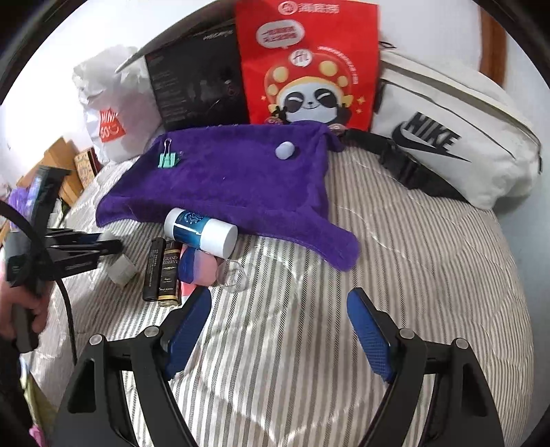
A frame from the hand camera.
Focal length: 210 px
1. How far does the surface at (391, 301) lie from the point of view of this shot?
about 0.171 m
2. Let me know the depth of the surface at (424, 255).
about 0.197 m
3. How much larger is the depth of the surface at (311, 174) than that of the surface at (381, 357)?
about 0.179 m
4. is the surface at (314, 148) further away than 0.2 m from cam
yes
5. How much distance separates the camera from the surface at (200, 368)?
about 0.146 m
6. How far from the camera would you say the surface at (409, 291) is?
about 0.175 m
